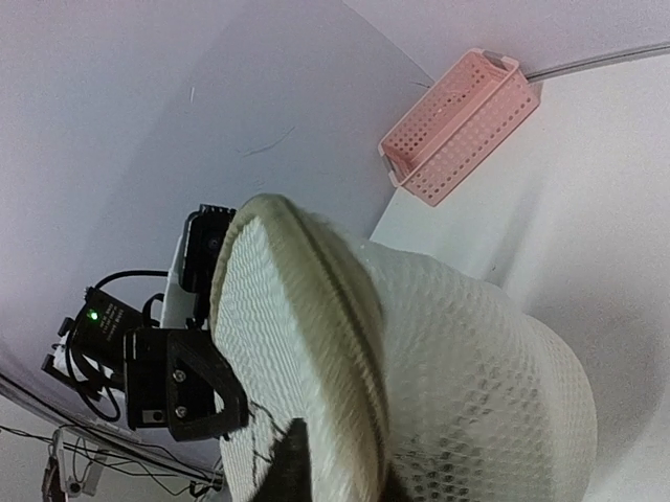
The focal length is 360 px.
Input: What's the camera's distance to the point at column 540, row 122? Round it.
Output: ~47 cm
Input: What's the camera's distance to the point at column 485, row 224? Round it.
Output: ~48 cm
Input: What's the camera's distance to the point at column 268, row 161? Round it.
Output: ~66 cm
